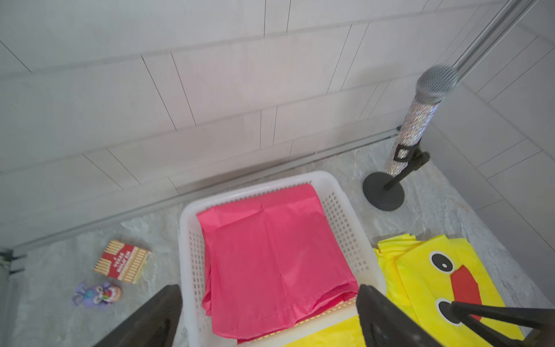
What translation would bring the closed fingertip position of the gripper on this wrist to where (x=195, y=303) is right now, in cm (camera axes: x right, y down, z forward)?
(-12.5, 14.0, 22.3)

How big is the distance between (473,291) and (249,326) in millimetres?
512

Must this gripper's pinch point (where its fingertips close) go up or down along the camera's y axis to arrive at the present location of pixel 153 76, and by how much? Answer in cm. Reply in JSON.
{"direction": "up", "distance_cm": 18.8}

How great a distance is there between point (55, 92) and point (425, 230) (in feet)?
2.515

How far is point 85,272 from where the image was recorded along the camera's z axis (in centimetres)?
41.1

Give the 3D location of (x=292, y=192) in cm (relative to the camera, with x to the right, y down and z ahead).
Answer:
(4.5, 2.8, 41.6)

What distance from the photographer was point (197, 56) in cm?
27.6

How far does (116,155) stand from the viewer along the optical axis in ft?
1.184

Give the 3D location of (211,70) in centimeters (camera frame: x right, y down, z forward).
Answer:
(-9.3, -15.7, 29.9)

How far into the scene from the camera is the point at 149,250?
44.1 cm

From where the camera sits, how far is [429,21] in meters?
0.362

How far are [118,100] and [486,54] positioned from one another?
779 millimetres

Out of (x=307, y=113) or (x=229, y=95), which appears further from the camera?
(x=307, y=113)

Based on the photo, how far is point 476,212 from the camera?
0.572 metres

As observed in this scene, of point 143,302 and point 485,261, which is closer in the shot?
point 143,302

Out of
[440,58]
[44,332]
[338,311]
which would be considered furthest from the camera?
[440,58]

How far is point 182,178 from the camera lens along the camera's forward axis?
481mm

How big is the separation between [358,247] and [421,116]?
10.06 inches

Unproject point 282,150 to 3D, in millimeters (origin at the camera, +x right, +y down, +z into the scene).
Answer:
(31, -74, 545)

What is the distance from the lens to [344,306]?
0.331 metres

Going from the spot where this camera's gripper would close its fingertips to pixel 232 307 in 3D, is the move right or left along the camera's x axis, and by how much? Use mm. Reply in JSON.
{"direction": "left", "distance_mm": 66}

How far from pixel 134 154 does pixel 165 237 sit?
19.2cm

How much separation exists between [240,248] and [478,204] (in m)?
0.697

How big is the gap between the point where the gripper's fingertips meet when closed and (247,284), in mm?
273

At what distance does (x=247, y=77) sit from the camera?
329 millimetres

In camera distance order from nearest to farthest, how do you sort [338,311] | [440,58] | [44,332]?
[338,311], [44,332], [440,58]

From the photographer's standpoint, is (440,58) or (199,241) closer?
(199,241)
